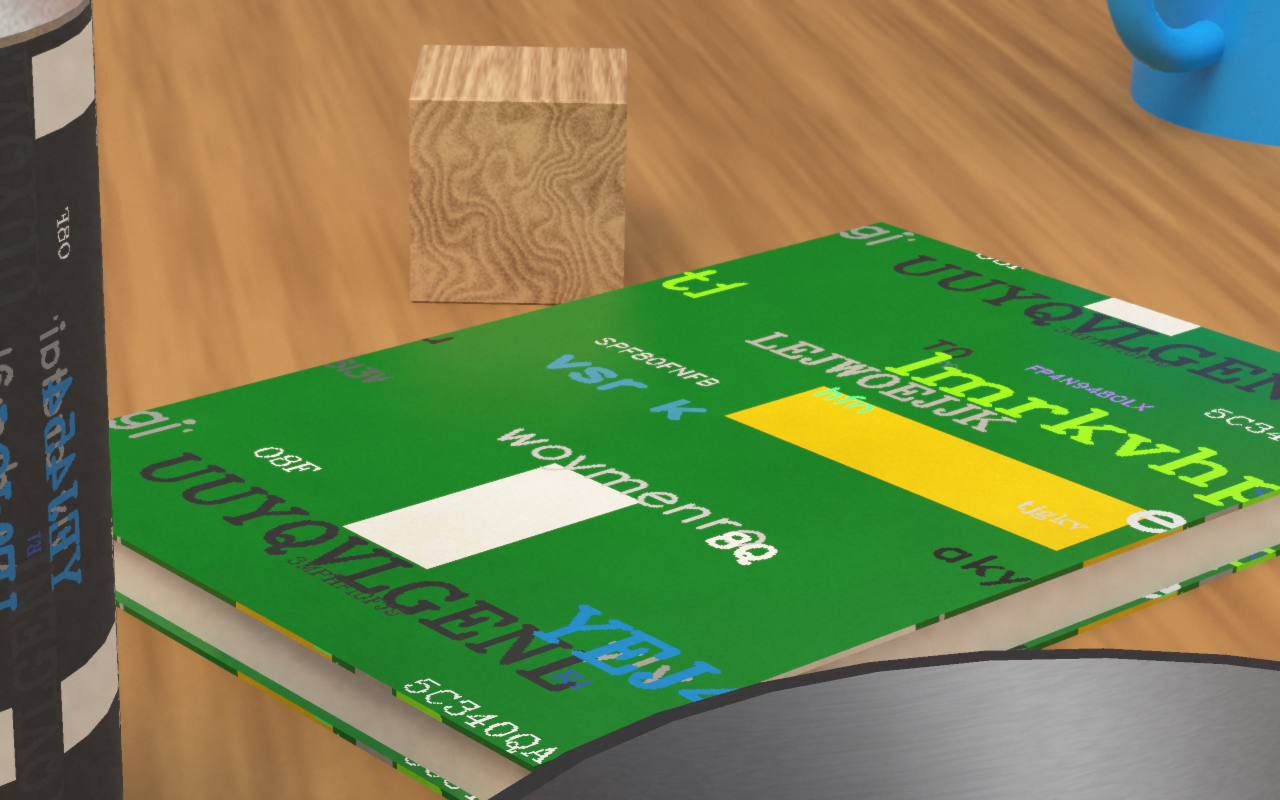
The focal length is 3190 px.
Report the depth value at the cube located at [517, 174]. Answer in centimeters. 59.8 cm
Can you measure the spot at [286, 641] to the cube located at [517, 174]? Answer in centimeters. 17.5 cm
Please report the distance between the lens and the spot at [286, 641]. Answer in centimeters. 44.3 cm
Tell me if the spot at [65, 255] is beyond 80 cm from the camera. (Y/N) N
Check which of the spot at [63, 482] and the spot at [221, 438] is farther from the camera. the spot at [221, 438]
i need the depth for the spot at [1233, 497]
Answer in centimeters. 49.1 cm
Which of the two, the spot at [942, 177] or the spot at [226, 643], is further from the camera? the spot at [942, 177]
